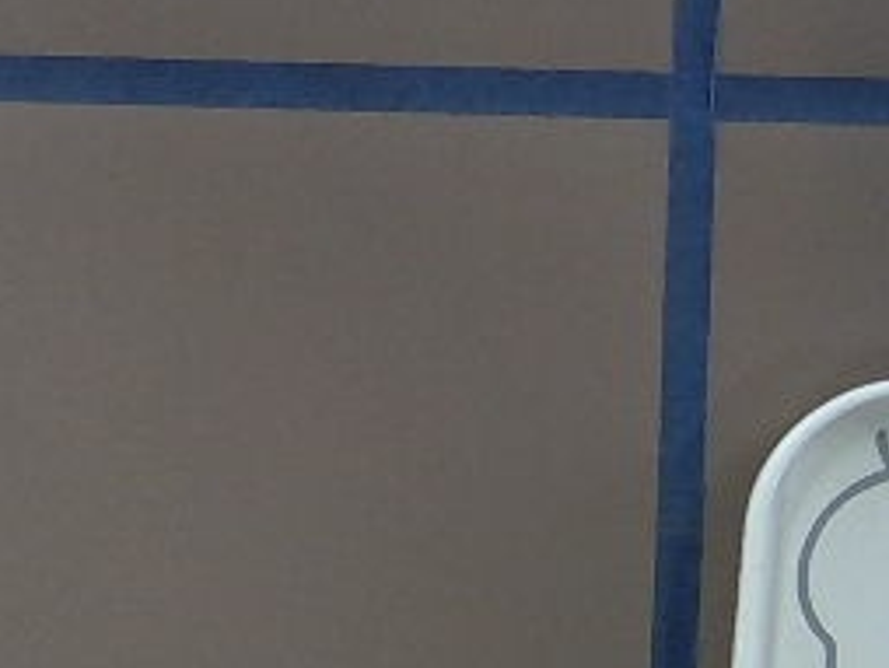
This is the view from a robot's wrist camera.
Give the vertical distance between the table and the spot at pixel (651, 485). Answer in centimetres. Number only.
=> 0.0
